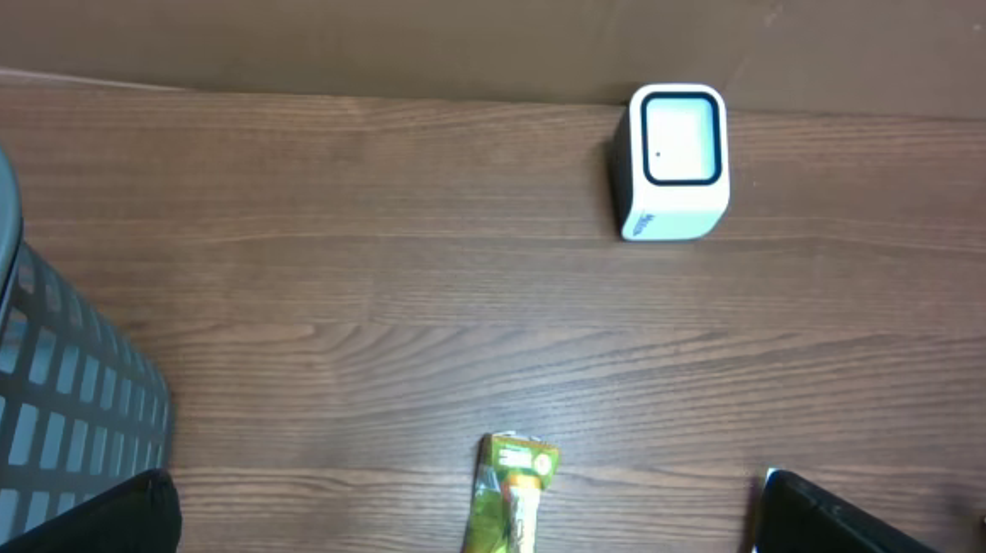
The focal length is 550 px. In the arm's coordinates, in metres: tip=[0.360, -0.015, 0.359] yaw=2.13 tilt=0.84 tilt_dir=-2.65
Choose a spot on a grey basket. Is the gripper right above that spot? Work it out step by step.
Grey basket: at (43, 413)
Going straight down, the gripper lands at: (422, 521)
Offset right in the picture ≈ -0.184 m
Offset up in the picture ≈ 0.043 m
Picture right, in the arm's axes = (cos(yaw), sin(yaw)) = (cos(2.13), sin(2.13)) = (-0.531, 0.848)
Picture up, in the arm's axes = (-sin(yaw), cos(yaw)) = (-0.848, -0.531)
Move = offset right × picture right + offset up × picture up = -0.184 × (-0.531, 0.848) + 0.043 × (-0.848, -0.531) = (0.061, -0.179) m
New position = tip + move = (0.360, -0.015) + (0.061, -0.179) = (0.421, -0.194) m
Length of the move = √(0.061² + (-0.179)²) = 0.189 m
Lined up (within 0.02 m)? 0.189 ≥ 0.02, so no
